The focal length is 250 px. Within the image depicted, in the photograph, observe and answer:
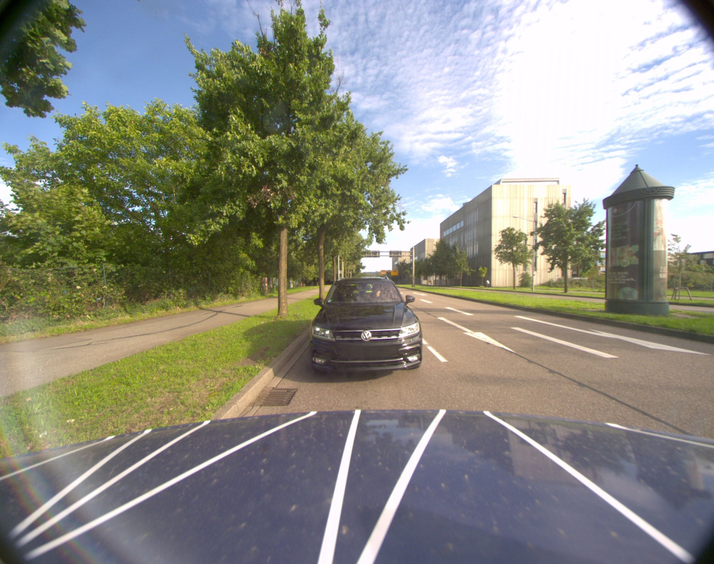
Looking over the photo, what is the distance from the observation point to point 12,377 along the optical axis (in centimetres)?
401

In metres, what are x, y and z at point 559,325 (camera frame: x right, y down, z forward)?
(6.73, 1.37, 8.40)

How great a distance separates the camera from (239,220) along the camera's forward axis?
6936 millimetres

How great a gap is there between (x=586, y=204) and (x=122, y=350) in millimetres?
38683

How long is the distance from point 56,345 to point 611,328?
1488cm

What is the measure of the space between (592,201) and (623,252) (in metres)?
24.9

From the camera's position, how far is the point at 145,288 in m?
9.50

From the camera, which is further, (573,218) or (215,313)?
(573,218)

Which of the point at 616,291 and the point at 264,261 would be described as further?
the point at 264,261

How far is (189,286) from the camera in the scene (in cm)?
1210

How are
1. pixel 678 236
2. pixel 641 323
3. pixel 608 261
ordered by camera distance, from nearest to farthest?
pixel 641 323 < pixel 608 261 < pixel 678 236

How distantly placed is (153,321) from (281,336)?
5.83 metres

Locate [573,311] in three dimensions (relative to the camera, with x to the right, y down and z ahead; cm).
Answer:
(902, 113, 1054)

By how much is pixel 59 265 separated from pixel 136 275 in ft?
6.49

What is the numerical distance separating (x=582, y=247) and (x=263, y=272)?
104 feet

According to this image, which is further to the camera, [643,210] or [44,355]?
[643,210]

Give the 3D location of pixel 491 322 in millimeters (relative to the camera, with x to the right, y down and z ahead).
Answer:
(5007, 1395, 9399)

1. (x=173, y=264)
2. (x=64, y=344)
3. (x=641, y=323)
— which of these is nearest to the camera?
(x=64, y=344)

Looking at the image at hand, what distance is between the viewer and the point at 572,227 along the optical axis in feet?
94.6

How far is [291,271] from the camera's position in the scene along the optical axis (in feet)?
114

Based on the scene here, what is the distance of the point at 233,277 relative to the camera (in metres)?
15.5

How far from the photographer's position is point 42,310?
6429 mm

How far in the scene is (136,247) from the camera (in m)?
11.6
